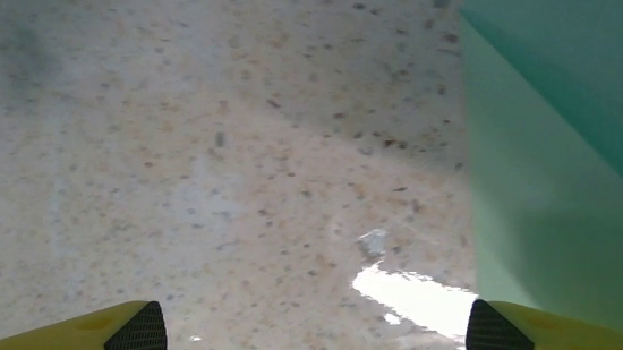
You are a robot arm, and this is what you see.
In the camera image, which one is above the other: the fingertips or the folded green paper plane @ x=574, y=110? The folded green paper plane @ x=574, y=110.
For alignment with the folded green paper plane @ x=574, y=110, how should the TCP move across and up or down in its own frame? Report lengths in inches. Right: 2.3 in, up: 1.5 in.
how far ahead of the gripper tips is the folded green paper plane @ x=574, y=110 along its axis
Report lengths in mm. 26 mm.
